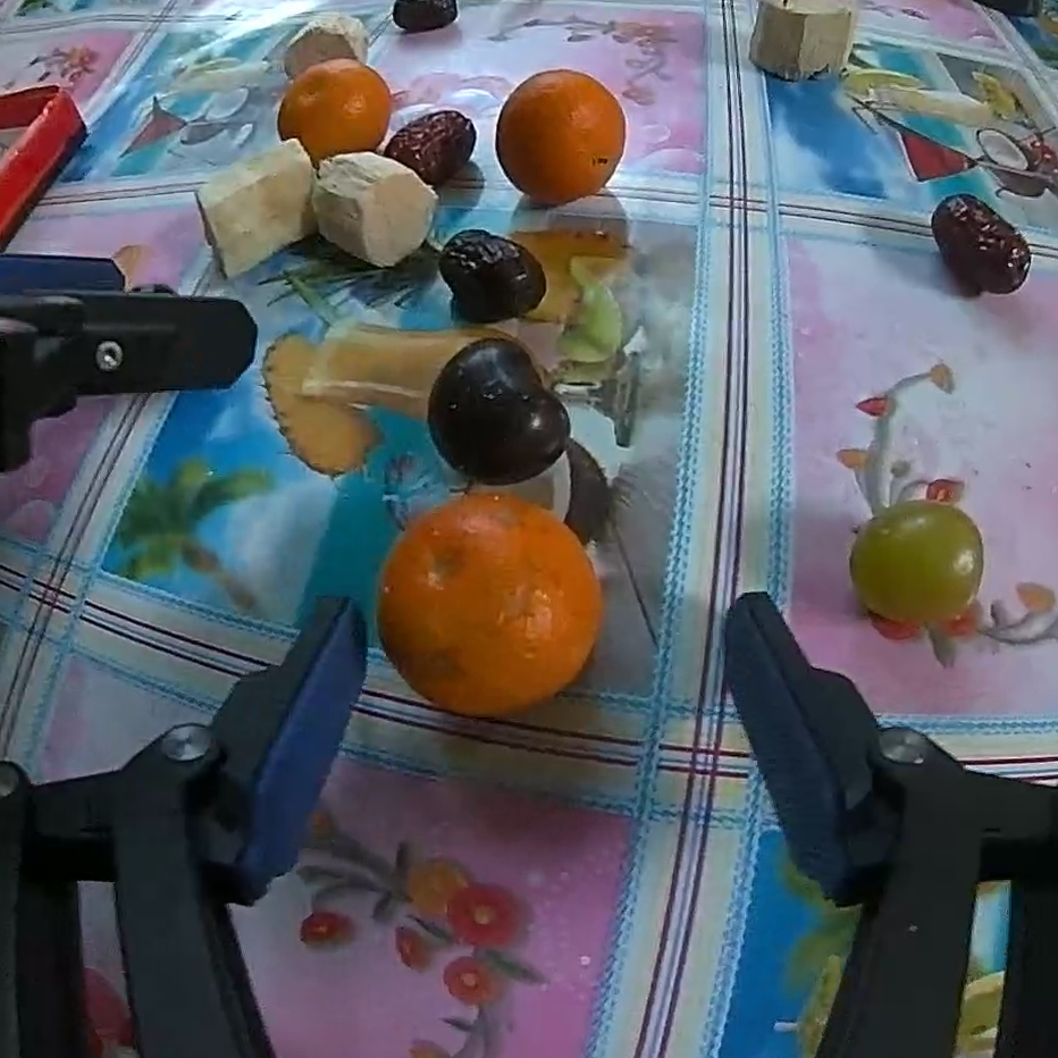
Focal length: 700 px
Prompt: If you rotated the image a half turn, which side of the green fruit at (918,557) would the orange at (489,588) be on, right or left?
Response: right

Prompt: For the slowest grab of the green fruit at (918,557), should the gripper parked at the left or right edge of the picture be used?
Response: left

